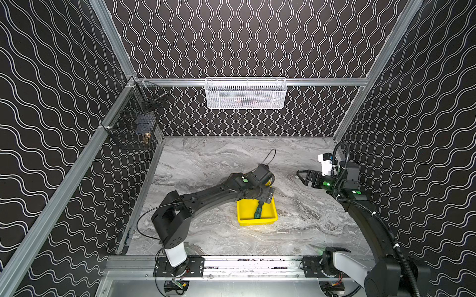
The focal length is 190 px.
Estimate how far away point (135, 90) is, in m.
0.921
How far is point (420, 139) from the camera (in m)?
1.101
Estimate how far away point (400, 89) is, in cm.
76.9
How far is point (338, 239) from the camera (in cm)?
83.8
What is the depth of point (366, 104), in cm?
99.8
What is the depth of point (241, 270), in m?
0.755
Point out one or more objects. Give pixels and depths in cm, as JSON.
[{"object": "aluminium back crossbar", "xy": [138, 81], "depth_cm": 92.8}, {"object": "aluminium base rail", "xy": [124, 268], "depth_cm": 77.3}, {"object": "aluminium corner frame post", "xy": [363, 92], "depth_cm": 97.6}, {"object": "brass item in wire basket", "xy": [146, 135], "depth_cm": 82.9}, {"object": "aluminium left frame rail", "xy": [55, 198], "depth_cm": 53.0}]
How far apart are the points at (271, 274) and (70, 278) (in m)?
0.699
